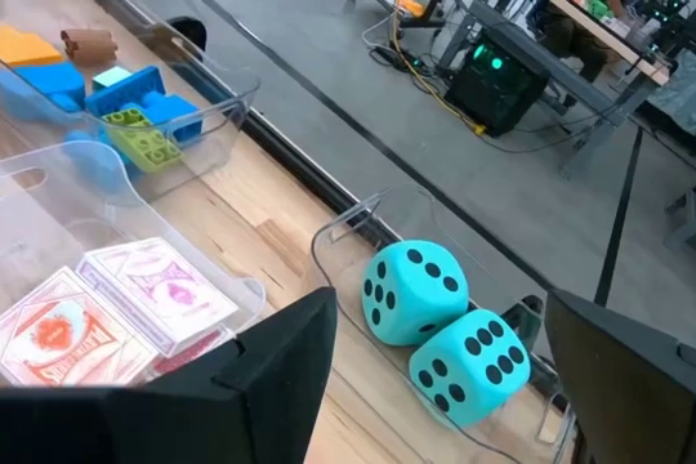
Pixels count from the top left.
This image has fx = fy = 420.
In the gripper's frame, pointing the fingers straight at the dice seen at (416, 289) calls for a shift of 0.2 centimeters right and 12.5 centimeters down.
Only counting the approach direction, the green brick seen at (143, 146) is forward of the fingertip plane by 28.2 centimeters.
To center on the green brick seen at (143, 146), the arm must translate left.
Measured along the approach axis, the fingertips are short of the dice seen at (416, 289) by 24.1 centimeters.
